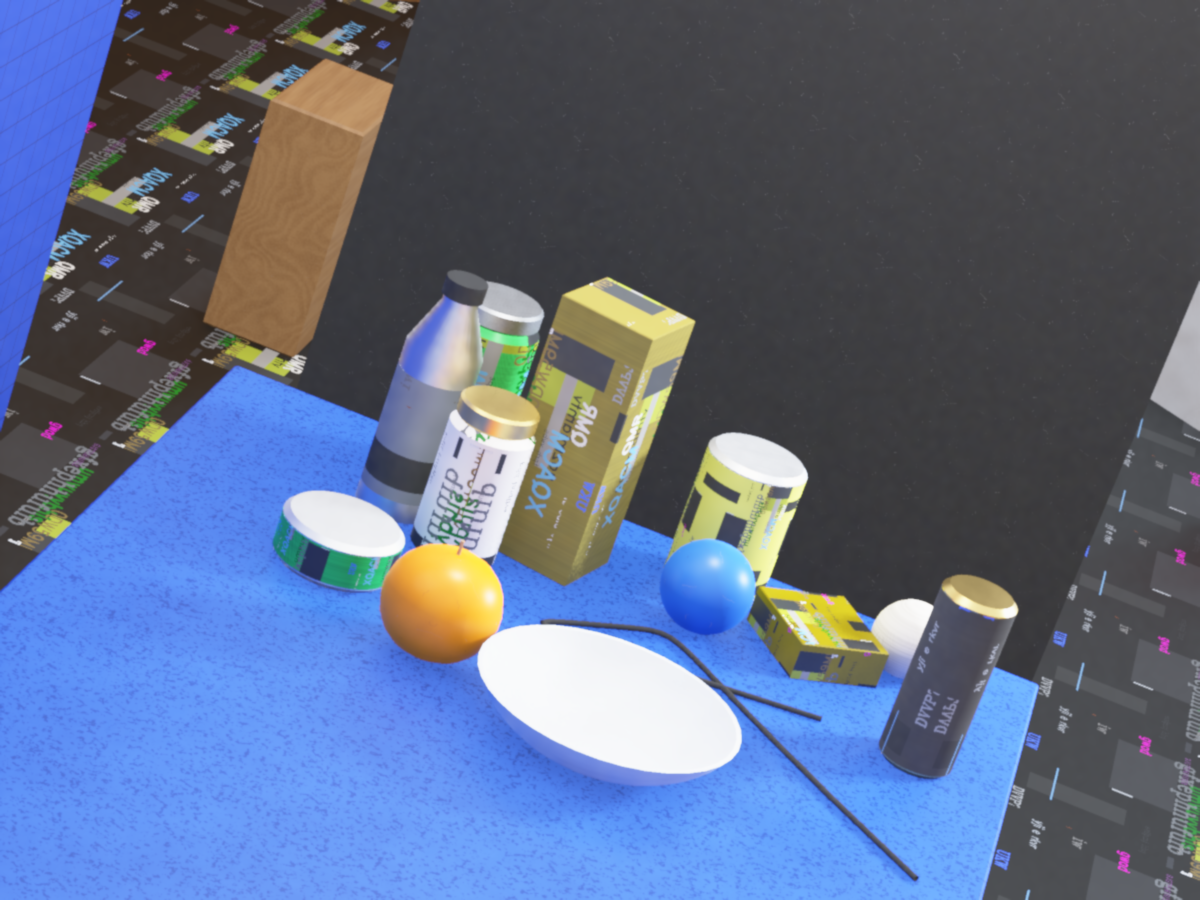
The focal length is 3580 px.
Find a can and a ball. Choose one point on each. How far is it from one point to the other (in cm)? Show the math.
Can: pixel (947, 676), depth ≈ 237.8 cm
Ball: pixel (707, 587), depth ≈ 246.6 cm
Offset across the image ≈ 16.7 cm
Depth offset = 246.6 − 237.8 = 8.8 cm
Total distance = √(offset across the image² + depth offset²) = √(16.7² + 8.8²) = 18.9 cm
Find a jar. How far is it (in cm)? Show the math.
Location: (477, 472)
Edges: (435, 460), (518, 488)
Span in pixels = √((518 − 435)² + (488 − 460)²) = 88 px
Real span ≈ 6.0 cm
Depth = focal length × real span / span in pixels = 3580 × 6.0 / 88 = 244.1 cm
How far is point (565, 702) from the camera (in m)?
2.335
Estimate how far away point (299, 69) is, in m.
6.427
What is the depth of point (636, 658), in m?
2.365
